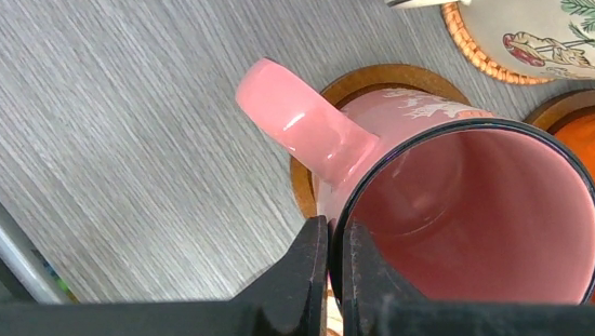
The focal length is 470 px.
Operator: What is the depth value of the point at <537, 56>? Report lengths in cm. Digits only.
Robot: 19.8
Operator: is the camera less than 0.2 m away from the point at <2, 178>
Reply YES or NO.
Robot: NO
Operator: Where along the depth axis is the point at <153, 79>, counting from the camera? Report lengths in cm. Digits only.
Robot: 24.7
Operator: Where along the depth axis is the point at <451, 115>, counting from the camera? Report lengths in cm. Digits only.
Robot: 13.0
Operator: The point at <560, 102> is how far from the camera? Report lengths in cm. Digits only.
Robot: 25.1
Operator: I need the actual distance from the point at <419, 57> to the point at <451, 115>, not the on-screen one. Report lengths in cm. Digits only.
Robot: 13.2
